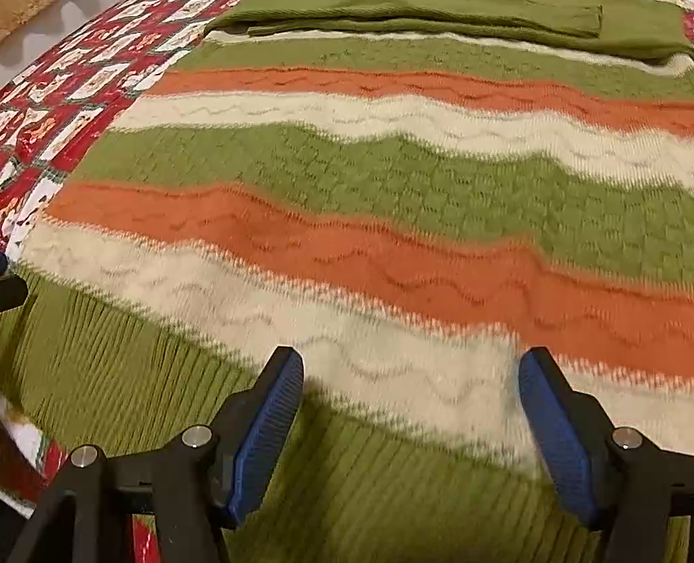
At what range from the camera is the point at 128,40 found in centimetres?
49.0

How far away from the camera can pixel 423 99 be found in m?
0.198

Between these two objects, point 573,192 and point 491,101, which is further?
point 491,101

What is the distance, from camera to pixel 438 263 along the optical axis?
14.8 centimetres

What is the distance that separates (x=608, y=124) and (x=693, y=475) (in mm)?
170

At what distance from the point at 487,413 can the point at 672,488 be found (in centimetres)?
6.1

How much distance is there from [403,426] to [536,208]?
94mm

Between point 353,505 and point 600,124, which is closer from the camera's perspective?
point 353,505

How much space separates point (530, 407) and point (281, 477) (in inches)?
3.23

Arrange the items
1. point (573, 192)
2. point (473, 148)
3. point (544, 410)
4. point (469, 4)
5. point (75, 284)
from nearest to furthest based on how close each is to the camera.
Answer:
point (544, 410)
point (573, 192)
point (473, 148)
point (75, 284)
point (469, 4)

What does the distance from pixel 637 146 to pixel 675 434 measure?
0.427ft

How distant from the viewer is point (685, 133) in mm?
146

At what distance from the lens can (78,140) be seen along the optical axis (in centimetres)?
30.5

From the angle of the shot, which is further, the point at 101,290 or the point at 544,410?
the point at 101,290

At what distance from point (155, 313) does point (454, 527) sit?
0.144 m

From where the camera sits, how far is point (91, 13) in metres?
1.362

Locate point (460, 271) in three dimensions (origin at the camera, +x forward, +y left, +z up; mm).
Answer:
(144, -40, 3)

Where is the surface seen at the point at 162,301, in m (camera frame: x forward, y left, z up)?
(0.171, 0.082, -0.010)

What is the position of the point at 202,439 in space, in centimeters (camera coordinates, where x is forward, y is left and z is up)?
(8.0, 3.1, -3.4)

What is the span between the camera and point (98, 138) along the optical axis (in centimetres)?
27.3

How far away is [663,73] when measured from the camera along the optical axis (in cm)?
18.4

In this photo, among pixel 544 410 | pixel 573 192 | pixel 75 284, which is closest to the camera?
pixel 544 410

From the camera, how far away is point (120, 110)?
1.039ft
